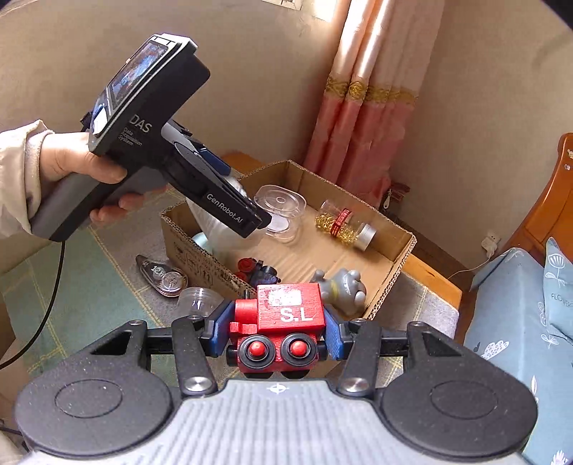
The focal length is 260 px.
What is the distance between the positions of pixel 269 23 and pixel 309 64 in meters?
0.208

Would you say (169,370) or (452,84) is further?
(452,84)

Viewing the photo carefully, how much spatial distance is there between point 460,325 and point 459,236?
0.504 m

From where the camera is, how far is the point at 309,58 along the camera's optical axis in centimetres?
56.6

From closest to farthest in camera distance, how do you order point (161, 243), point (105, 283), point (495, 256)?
point (105, 283) → point (161, 243) → point (495, 256)

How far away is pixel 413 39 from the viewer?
0.575 meters

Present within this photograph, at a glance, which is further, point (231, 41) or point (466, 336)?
point (466, 336)

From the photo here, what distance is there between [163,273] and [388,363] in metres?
0.309

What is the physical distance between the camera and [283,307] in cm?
12.6

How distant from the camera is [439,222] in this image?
1242 millimetres

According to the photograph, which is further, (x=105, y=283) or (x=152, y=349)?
(x=105, y=283)

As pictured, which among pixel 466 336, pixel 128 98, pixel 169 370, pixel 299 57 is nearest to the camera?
pixel 128 98

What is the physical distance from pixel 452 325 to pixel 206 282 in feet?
1.244

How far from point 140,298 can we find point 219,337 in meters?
0.244

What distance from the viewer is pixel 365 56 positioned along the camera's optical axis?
1.701 feet

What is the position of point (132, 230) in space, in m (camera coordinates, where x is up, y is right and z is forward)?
(0.022, -0.220, 0.364)

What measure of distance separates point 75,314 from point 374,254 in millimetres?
442

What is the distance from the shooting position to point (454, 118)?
937 millimetres

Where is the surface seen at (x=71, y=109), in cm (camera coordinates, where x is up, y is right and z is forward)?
(18.6, -28.1, 24.6)

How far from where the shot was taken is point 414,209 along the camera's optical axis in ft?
4.293

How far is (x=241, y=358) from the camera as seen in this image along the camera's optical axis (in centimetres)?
10.9

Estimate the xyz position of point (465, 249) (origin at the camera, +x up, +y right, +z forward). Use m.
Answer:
(-0.020, 1.034, 1.197)

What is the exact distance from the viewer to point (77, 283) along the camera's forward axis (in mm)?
285
